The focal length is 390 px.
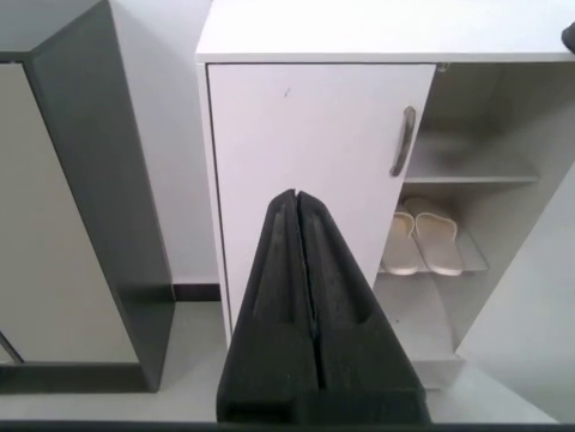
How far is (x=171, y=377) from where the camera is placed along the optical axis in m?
0.913

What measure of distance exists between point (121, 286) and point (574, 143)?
689 millimetres

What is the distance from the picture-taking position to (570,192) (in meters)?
0.540

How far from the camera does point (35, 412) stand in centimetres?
82.3

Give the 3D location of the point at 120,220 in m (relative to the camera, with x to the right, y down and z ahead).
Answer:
(-0.283, 0.007, 0.648)

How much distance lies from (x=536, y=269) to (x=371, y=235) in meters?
0.268

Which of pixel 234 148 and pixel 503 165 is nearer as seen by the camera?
pixel 234 148

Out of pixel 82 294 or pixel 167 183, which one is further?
pixel 167 183

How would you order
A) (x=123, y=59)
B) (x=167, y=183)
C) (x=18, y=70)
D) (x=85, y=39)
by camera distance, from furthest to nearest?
1. (x=167, y=183)
2. (x=123, y=59)
3. (x=85, y=39)
4. (x=18, y=70)

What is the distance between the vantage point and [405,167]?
1.661 feet

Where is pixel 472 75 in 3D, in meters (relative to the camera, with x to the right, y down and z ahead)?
(0.318, -0.243, 0.705)

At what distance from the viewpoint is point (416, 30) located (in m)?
0.469

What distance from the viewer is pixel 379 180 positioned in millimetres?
515

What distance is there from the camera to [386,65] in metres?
0.418

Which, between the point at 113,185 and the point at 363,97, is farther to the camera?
the point at 113,185

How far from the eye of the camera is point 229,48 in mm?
401

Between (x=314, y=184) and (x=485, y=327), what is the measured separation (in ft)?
1.540

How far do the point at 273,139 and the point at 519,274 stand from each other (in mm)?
460

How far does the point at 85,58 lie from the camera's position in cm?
51.3

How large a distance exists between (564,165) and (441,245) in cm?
26.4

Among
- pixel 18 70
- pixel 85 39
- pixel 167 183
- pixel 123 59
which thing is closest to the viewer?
pixel 18 70

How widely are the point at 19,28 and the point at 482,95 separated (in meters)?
0.719

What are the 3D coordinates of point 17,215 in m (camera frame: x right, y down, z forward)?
(-0.368, -0.001, 0.512)
